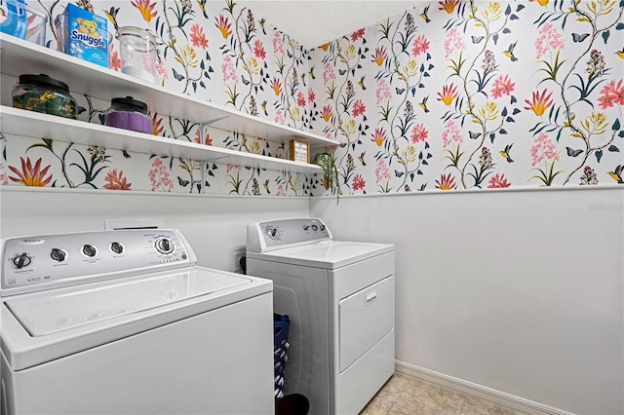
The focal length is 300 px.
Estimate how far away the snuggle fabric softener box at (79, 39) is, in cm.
112.0
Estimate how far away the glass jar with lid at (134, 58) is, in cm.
134.8
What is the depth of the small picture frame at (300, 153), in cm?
216.0
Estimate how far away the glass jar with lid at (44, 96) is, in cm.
102.5
